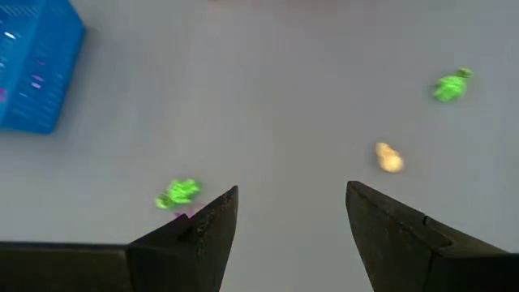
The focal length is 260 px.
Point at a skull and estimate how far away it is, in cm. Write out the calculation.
Pixel: (389, 158)
Opposite edges: (376, 146), (400, 170)
Size in pixels = sqrt((400 - 376)^2 + (170 - 146)^2) = 34 px
Real size ≈ 2.7 cm
Distance from the camera = focal length * real size / size in pixels = 260 * 2.7 / 34 = 20.6 cm
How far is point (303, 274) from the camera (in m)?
0.20
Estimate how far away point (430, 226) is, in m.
0.07
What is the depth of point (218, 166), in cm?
23.0
